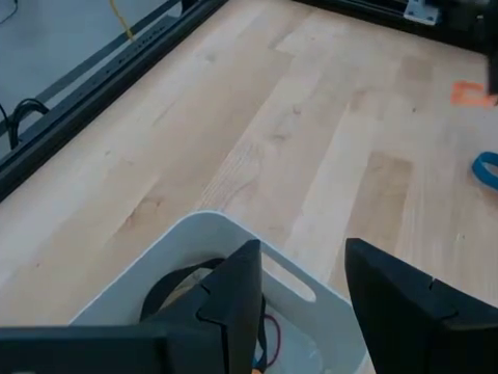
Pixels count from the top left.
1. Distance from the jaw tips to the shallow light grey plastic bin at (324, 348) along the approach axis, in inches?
~3.7 inches.
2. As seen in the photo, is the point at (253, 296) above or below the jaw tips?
Below.
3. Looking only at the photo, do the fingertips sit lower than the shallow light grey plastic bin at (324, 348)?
No.
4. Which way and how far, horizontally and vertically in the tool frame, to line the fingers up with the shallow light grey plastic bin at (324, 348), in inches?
Right 1.1 inches, down 5.4 inches.
